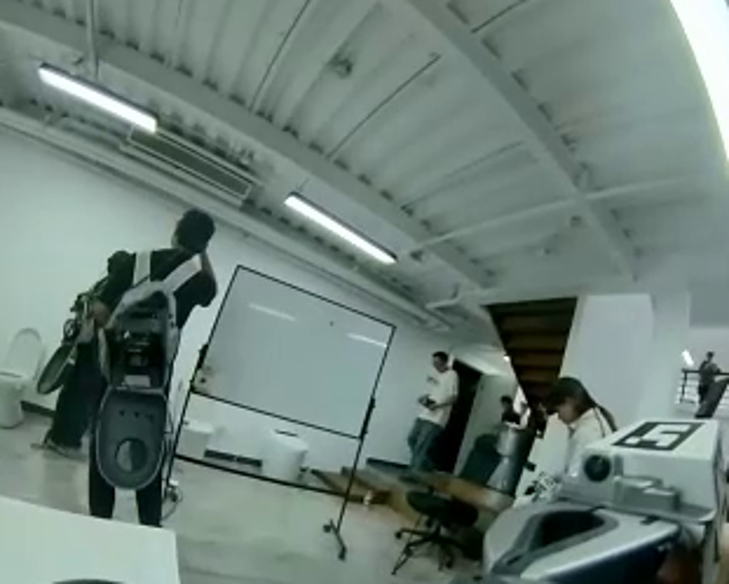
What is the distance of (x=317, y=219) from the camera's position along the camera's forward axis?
3.137m

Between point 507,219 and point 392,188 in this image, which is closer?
point 507,219

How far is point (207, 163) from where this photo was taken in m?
3.212

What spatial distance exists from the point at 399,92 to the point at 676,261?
6.976 feet

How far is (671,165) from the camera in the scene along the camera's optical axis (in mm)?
1500

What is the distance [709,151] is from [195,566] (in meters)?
3.235

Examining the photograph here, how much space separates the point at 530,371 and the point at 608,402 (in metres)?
1.611

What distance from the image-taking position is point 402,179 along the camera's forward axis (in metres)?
2.812

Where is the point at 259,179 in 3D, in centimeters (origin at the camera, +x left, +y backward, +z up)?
(98.0, -349.8, 104.7)

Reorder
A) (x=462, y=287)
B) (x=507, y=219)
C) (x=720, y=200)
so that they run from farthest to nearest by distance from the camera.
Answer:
(x=462, y=287), (x=507, y=219), (x=720, y=200)

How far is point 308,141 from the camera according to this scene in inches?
110.80

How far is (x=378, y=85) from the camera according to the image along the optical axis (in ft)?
6.825

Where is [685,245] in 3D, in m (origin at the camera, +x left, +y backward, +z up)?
(-2.110, -1.868, 0.489)

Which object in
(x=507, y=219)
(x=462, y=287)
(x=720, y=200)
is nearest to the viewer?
(x=720, y=200)

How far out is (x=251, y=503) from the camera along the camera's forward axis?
246.3 centimetres

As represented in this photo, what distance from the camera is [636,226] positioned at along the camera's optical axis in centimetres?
201.5

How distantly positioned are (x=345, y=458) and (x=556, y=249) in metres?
3.257

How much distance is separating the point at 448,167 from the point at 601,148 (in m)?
1.022

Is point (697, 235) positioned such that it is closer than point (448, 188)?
Yes

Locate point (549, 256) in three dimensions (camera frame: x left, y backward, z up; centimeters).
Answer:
(-155.0, -286.0, 37.7)

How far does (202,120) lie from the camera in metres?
2.963

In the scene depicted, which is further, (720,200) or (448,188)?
(448,188)

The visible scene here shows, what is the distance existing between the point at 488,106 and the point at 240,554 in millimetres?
2739
